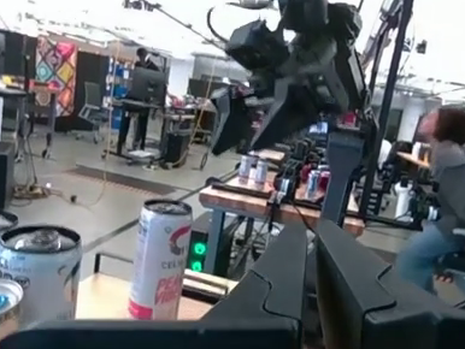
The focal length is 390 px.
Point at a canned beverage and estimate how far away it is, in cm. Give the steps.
Location: (165, 214)
Endpoints: (135, 257), (186, 263)
Span in pixels = √((186 - 135)² + (263 - 257)²) = 51 px
Physical span ≈ 5.4 cm
Distance = focal length × physical span / span in pixels = 390 × 5.4 / 51 = 41.3 cm
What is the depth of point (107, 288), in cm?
54.5
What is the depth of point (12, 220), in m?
0.315
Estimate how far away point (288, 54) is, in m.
0.446
